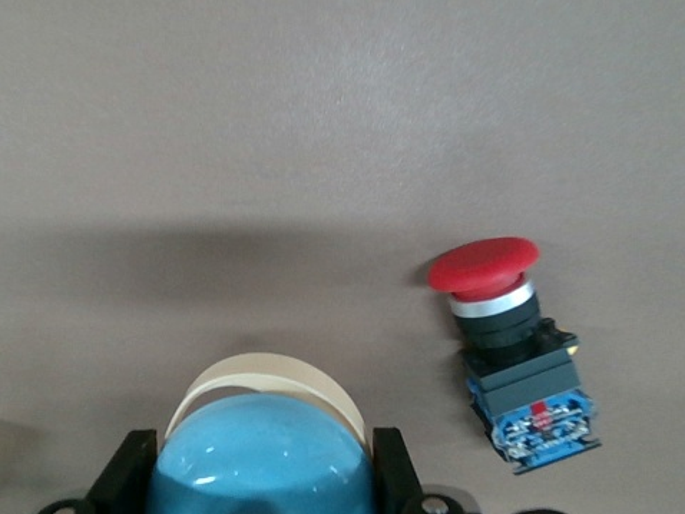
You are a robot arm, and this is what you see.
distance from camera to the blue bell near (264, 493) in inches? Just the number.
4.8
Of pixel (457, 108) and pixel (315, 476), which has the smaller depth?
pixel (315, 476)
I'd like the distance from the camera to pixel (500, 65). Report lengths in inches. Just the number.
8.1
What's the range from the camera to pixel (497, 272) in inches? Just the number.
7.2
